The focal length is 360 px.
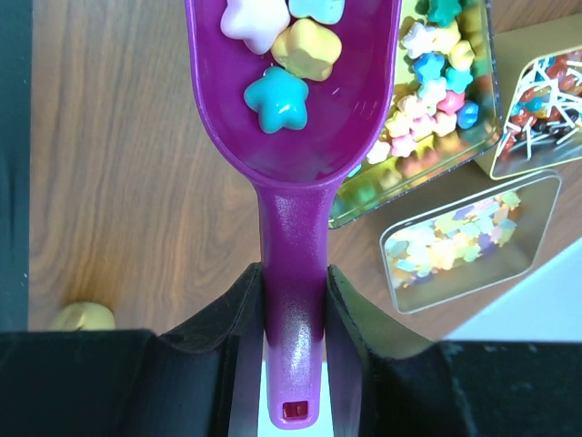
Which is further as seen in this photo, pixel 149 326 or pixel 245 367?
pixel 149 326

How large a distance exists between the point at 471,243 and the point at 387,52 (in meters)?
0.427

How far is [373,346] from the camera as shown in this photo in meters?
0.067

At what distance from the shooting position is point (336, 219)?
0.333 metres

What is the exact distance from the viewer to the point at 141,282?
416mm

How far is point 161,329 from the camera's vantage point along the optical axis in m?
0.494

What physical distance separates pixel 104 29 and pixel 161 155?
0.329ft

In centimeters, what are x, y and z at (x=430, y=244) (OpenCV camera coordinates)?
(17.0, 2.6, 45.8)

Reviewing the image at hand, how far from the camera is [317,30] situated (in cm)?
10.7

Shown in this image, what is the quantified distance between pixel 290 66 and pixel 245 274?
0.071 m

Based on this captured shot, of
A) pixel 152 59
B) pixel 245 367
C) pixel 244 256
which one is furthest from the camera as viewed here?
pixel 244 256

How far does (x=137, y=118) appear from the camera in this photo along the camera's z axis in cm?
27.7

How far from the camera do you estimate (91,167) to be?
299 mm

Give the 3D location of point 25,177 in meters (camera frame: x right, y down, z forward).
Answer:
(-0.227, -0.038, 0.293)

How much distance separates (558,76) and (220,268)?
1.252ft

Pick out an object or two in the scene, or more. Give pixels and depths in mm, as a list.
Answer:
- purple scoop (293, 237): 113 mm

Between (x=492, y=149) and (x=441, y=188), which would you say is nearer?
(x=492, y=149)

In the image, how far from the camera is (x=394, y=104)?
30.4 centimetres
